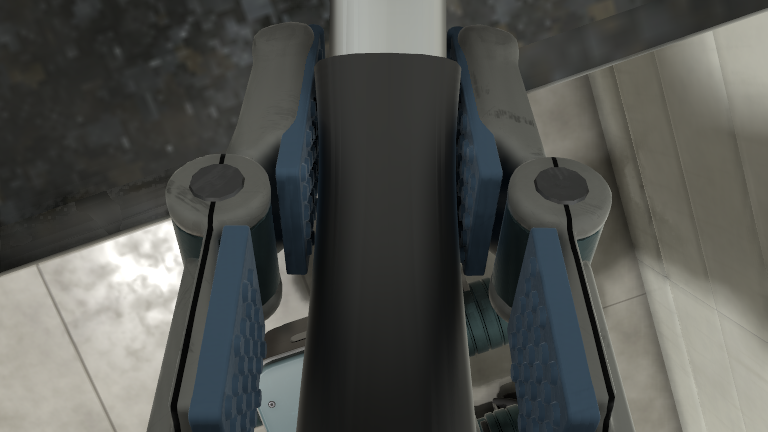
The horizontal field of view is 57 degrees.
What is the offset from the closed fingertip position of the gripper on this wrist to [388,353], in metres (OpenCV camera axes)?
(0.000, 0.039, -0.026)

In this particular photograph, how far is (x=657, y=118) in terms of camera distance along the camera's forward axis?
3.109 feet

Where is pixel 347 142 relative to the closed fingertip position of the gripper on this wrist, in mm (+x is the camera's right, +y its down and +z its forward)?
(-6, 6, -21)

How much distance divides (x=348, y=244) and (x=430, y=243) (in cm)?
1.3

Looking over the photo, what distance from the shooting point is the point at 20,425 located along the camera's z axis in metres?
1.22

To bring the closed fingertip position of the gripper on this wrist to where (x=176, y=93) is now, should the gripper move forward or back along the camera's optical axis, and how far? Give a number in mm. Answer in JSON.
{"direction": "forward", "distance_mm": 150}

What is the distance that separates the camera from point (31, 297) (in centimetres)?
117.2

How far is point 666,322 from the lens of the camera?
3.901ft

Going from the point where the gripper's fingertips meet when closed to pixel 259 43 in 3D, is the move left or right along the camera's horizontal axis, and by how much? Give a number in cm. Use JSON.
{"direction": "left", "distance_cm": 2.3}

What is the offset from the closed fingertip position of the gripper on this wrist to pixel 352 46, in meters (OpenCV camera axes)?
(-0.005, -0.010, -0.018)

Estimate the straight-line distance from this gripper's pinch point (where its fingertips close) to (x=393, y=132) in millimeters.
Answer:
23

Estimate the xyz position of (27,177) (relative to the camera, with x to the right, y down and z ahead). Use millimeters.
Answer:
(-145, -16, 288)

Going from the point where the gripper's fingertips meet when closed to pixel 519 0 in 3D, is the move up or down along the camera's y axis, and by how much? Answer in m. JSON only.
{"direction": "up", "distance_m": 0.069}

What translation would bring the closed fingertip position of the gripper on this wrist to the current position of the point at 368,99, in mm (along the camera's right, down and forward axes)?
(-3, -1, -22)

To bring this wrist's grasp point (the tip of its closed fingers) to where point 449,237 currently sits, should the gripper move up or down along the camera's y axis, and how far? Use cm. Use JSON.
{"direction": "down", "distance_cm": 2.2}

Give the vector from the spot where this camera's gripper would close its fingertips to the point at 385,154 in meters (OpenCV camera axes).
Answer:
(0.000, 0.008, -0.022)

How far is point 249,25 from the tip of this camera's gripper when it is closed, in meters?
0.17

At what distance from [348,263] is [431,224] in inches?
0.57

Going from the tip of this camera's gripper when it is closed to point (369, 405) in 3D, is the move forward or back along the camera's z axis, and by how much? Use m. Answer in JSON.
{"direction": "back", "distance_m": 0.027}

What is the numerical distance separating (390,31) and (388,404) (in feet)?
0.20
